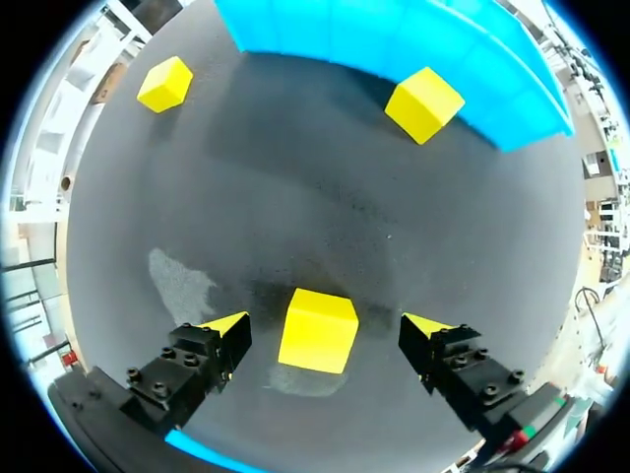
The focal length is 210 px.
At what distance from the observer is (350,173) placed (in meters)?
0.11

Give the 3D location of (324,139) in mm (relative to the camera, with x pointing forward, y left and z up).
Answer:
(106, 0, 56)

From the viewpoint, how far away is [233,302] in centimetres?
10.9

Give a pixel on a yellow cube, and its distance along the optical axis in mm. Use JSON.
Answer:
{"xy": [318, 330], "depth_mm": 80}

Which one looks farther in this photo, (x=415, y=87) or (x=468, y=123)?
(x=468, y=123)

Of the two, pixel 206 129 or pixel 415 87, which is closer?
pixel 415 87

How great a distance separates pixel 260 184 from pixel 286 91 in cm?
6.4

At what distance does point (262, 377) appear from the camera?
112 mm

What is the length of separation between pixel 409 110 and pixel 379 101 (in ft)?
0.09

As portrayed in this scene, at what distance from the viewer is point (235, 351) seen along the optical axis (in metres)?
0.08

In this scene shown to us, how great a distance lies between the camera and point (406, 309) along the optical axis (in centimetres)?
11.1

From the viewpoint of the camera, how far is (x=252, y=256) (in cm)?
10.8

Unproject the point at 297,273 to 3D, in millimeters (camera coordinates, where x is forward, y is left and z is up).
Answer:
(109, 14, -17)

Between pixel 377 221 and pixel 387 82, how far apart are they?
0.316ft

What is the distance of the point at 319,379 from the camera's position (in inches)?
4.45

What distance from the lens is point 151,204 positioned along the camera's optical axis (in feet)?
0.35

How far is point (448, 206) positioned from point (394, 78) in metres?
0.09
